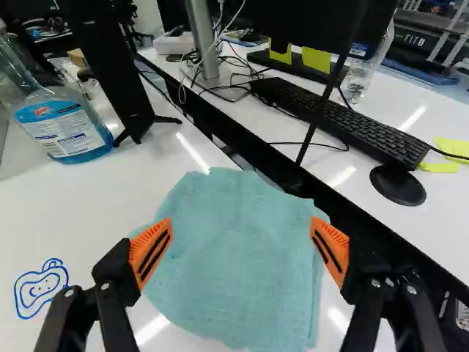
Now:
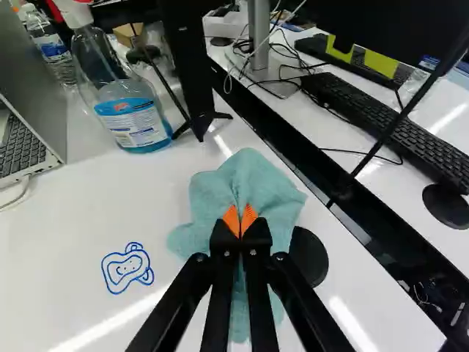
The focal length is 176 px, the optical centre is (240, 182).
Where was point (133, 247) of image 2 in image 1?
[51, 264]
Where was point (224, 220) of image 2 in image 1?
moved
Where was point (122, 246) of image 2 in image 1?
[39, 264]
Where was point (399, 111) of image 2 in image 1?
[342, 104]
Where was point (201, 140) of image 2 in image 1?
[138, 142]
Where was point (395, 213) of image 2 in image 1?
[343, 196]
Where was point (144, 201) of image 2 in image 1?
[72, 212]
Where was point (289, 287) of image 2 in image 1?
on the gripper
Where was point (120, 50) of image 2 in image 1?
[72, 69]
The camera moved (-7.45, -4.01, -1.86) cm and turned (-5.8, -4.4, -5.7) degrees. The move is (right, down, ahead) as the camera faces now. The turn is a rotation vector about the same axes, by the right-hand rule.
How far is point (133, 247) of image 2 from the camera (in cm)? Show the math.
Match in image 1: (51, 264)
Lens distortion: too large to triangulate
Depth ≈ 27.0 cm
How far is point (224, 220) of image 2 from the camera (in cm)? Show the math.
Match in image 1: it moved, so can't triangulate
Depth ≈ 15.0 cm
